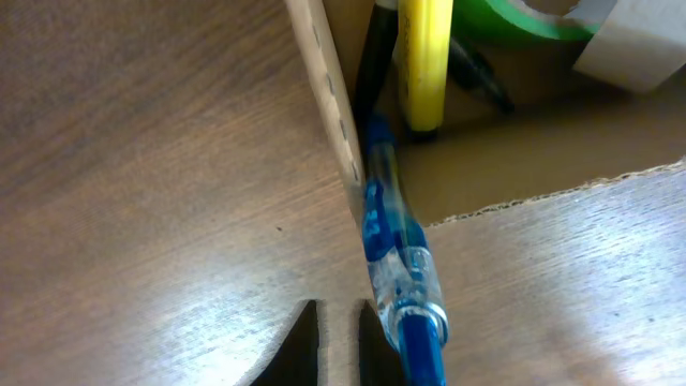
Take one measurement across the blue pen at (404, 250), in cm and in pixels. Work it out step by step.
Real size ≈ 1.2 cm
Edge pixels: (366, 260), (427, 245)
Apparent size = sqrt((427 - 366)^2 + (260 - 245)^2) = 63 px
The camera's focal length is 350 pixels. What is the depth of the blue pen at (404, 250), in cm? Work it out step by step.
Distance = focal length * real size / apparent size = 350 * 1.2 / 63 = 6.7 cm
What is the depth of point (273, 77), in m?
0.17
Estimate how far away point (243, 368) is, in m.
0.23
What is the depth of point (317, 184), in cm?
18.9
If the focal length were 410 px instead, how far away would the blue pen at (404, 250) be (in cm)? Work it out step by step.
Distance = focal length * real size / apparent size = 410 * 1.2 / 63 = 7.8 cm
